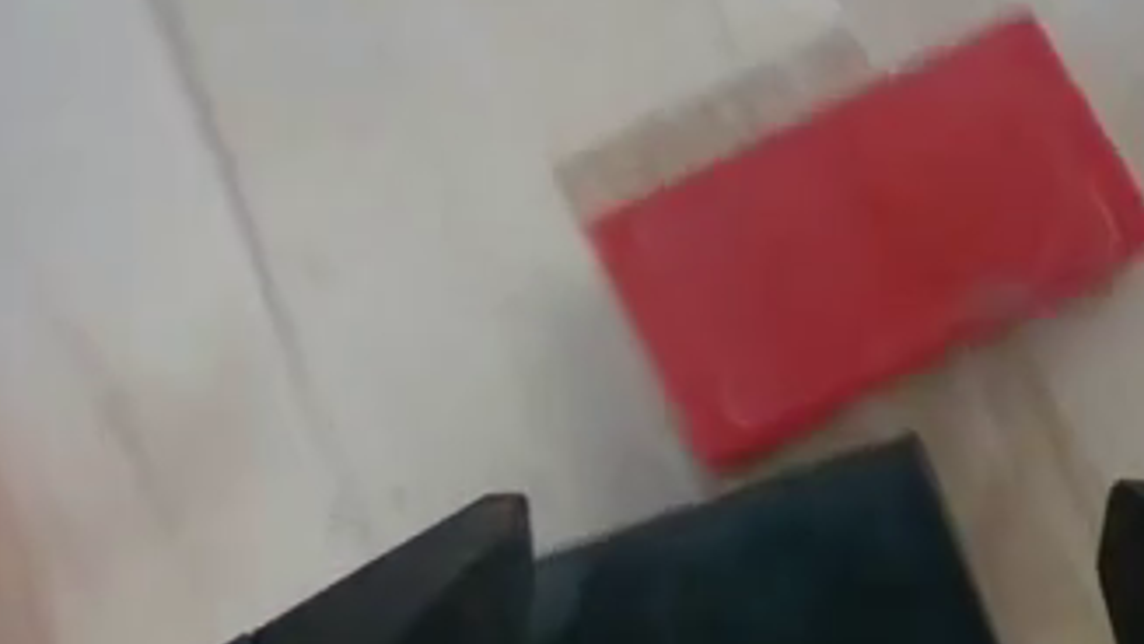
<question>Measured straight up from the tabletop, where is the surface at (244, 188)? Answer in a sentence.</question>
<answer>Its height is 0.0 centimeters.</answer>
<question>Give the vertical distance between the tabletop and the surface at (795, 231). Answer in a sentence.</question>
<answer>Its height is 1.7 centimeters.</answer>
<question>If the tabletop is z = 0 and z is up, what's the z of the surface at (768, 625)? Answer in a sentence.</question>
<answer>It's 1.7 centimeters up.</answer>
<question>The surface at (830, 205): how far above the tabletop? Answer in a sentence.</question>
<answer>It's 1.7 centimeters up.</answer>
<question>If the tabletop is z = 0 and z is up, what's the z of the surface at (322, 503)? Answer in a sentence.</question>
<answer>Its height is 0.0 centimeters.</answer>
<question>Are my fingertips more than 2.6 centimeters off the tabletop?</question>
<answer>Yes.</answer>
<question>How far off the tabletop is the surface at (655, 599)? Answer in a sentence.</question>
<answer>Its height is 1.7 centimeters.</answer>
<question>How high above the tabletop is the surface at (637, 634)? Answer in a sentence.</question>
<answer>Its height is 1.7 centimeters.</answer>
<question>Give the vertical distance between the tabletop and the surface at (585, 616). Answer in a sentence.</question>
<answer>Its height is 1.7 centimeters.</answer>
